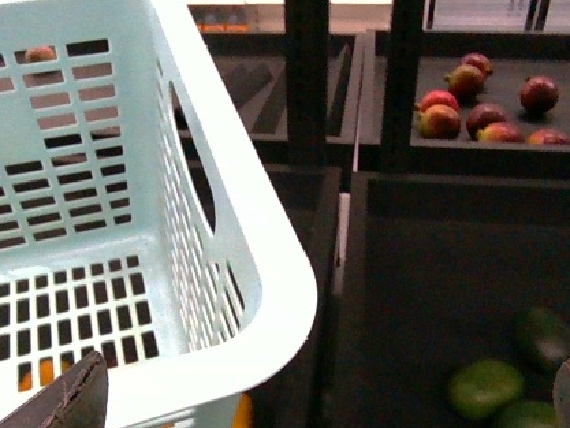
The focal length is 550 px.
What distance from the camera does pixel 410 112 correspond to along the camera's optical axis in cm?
76.0

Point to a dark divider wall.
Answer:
(327, 331)

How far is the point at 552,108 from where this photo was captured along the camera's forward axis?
112.4 cm

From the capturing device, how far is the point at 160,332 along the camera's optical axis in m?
0.38

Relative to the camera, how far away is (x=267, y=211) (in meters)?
0.20

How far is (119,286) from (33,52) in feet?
0.56

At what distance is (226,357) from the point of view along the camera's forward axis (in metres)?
0.15

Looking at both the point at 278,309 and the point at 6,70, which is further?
the point at 6,70

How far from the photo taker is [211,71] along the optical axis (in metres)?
0.27

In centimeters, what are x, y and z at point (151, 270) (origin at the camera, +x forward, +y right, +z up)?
(41.5, -10.2, -4.3)

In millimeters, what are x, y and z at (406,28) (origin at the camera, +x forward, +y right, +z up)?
(692, 151, 230)

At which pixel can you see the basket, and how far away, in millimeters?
(260, 290), 176 millimeters

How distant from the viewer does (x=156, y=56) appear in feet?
1.10

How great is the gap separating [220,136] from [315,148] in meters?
0.45

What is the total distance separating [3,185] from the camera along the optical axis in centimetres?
37.0

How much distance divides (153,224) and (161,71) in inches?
5.49

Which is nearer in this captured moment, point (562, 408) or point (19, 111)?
point (562, 408)

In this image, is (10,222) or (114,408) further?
(10,222)

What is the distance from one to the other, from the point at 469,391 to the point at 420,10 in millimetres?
448
